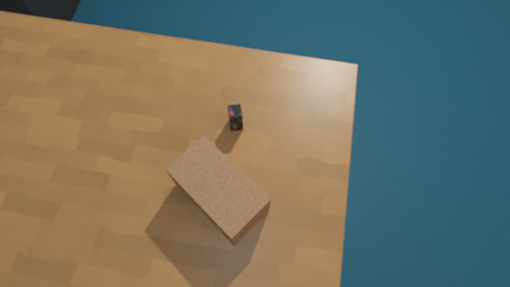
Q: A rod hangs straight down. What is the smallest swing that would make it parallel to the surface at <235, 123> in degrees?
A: 0 degrees
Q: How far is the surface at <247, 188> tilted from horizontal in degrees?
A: 0 degrees
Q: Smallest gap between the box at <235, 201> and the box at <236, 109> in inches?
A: 2.3 inches
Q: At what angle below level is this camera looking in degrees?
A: 67 degrees
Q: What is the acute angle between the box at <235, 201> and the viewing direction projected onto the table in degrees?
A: 45 degrees
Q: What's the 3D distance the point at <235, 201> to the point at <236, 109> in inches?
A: 7.0 inches
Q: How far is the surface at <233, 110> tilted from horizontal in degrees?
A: 0 degrees
